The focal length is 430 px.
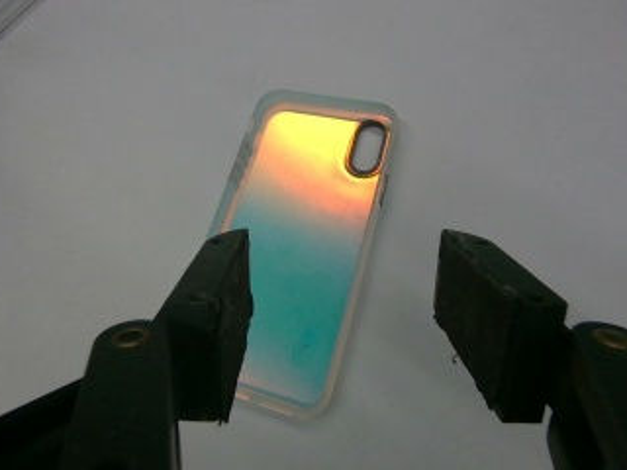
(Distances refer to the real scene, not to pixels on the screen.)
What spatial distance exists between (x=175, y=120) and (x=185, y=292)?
0.591 ft

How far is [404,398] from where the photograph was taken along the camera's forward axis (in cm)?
17.1

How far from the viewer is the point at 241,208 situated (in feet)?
0.682

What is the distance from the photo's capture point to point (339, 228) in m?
0.198

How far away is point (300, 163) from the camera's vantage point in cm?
21.2

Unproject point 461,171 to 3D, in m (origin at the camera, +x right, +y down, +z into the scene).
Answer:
(0.069, -0.030, 0.200)

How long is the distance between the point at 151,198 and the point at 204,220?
0.032 meters

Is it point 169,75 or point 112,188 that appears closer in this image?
point 112,188

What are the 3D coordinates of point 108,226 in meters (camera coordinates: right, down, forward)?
(-0.104, -0.005, 0.214)

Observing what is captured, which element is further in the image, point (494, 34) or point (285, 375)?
point (494, 34)

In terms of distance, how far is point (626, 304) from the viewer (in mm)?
172

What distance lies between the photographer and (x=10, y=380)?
0.193 m

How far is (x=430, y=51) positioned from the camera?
0.224 meters

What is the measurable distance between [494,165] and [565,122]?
0.132 feet

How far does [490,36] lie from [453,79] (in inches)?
1.30

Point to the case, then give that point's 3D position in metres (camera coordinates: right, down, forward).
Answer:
(314, 243), at (0.000, 0.004, 0.197)

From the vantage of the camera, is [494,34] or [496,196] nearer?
[496,196]

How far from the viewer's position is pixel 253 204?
20.8 centimetres
